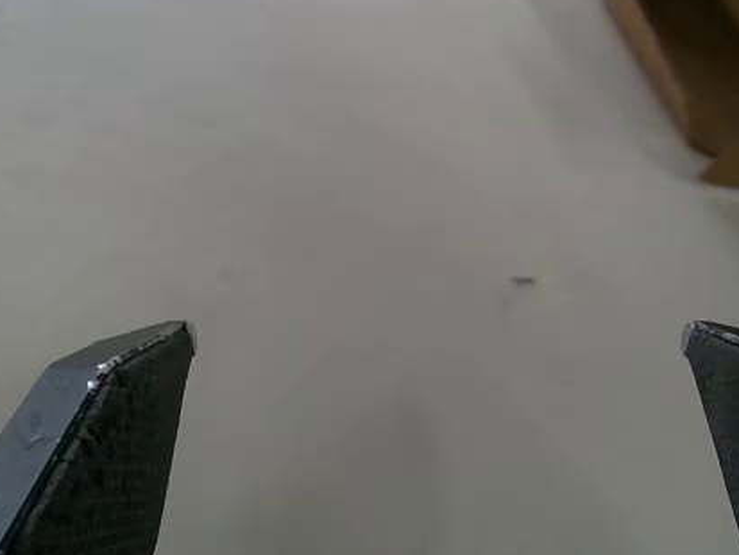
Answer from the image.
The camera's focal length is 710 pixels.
Camera distance of the spot at x=535, y=15 (mm)? Digits only.
239

Compare the depth of the spot at x=503, y=299 and the spot at x=72, y=391; which is closer to the camera?
spot at x=72, y=391

quick q: the spot at x=74, y=437 under 50mm from the cam? Yes or no?
No.

The spot at x=473, y=541 and the spot at x=736, y=421: which one is nearer to the camera?
spot at x=736, y=421

Estimate the distance between the camera and the spot at x=120, y=407. Use mm. Digits only.
75

Measure the straight-line distance from the spot at x=72, y=391 to the spot at x=473, y=541. Use mm. Digits only.
85

Distance of the spot at x=74, y=437 relative to the spot at x=736, y=421 (mm)? Digits only.
77

